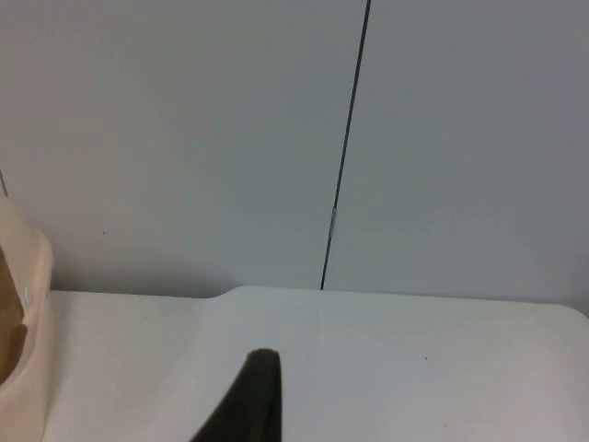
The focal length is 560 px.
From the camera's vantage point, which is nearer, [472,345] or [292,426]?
[292,426]

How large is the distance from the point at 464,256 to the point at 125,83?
1.552 feet

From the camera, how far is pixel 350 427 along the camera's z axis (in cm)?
62.4

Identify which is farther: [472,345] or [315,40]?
[472,345]

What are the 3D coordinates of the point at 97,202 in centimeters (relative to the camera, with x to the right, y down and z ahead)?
(-24.1, -4.3, 69.2)

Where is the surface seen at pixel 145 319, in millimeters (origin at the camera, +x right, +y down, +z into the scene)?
(-190, 105, 723)

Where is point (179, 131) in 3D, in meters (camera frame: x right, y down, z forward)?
(-0.127, -0.118, 0.627)

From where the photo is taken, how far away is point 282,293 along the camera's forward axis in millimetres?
779

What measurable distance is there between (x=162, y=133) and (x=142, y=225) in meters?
0.14

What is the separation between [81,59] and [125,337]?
1.078 feet

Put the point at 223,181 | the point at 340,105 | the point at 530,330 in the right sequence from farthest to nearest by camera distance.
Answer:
the point at 530,330
the point at 223,181
the point at 340,105

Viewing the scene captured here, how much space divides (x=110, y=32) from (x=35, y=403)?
1.206ft

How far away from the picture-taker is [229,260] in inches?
29.78

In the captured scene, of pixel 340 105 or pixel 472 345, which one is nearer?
pixel 340 105

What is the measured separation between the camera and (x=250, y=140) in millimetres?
634

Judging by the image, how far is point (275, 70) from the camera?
0.58m

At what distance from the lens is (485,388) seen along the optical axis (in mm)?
683

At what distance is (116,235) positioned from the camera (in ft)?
2.39

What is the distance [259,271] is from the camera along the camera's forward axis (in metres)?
0.77

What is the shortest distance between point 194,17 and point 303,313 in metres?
0.39

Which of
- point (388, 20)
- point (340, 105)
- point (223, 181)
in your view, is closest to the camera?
point (388, 20)

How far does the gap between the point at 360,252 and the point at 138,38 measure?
0.38 metres

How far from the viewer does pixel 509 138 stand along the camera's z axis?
63.3cm
